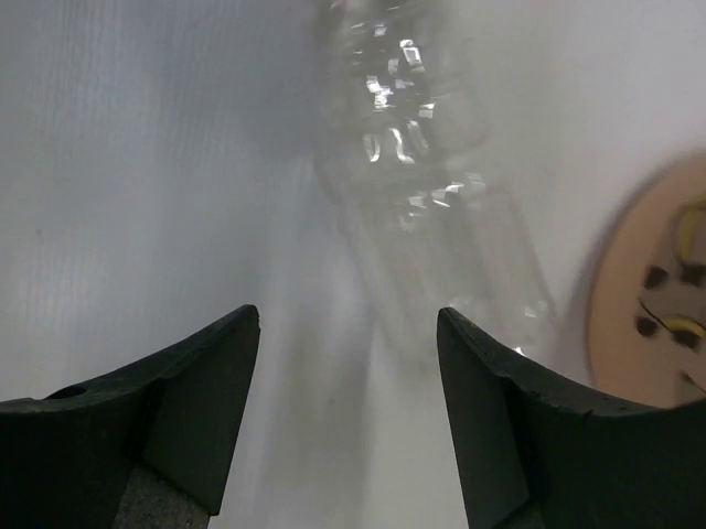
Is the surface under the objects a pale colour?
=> Yes, it's whitish.
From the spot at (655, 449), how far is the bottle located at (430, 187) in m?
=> 0.180 m.
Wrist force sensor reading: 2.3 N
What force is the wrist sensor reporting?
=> The wrist sensor is reporting 2.3 N.
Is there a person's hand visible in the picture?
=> No, there is no hand in view.
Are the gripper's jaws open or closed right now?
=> The gripper is open, with a clear gap between its two jaws.
